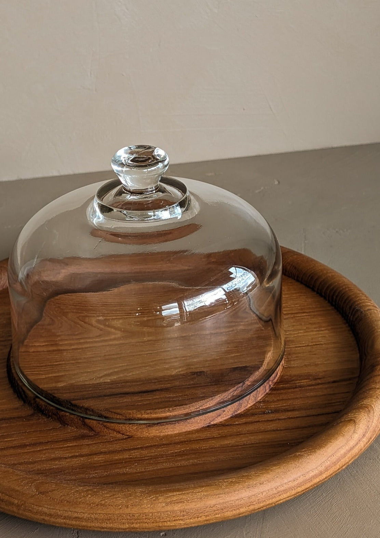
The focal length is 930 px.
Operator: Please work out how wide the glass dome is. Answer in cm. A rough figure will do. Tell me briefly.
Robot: About 19 cm.
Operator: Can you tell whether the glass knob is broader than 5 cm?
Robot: No.
